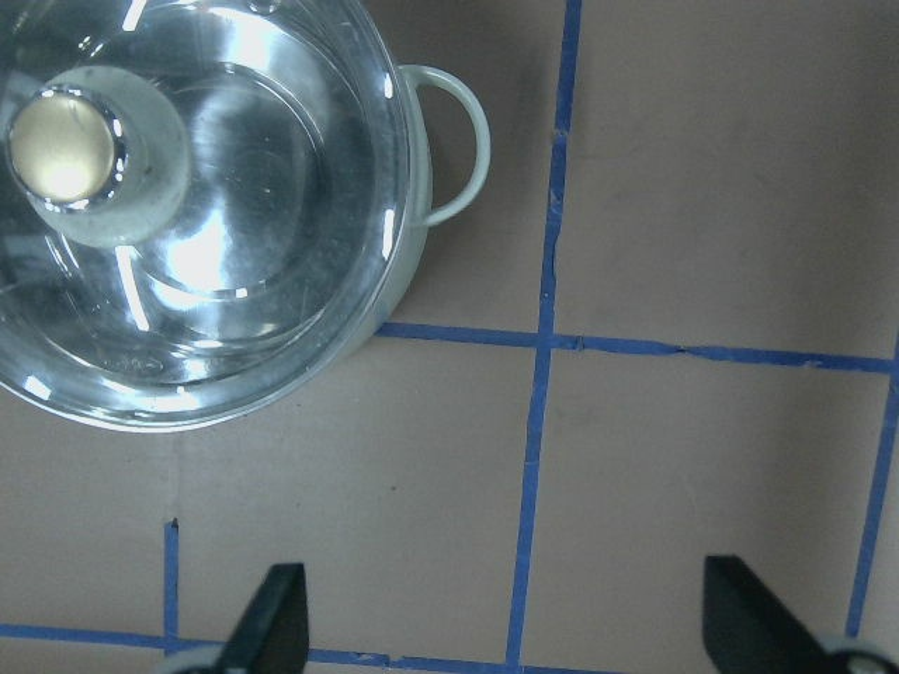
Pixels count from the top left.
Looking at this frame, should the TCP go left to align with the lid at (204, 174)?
Yes
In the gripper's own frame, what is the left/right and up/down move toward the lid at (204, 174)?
Left by 15.7 cm; up by 12.7 cm
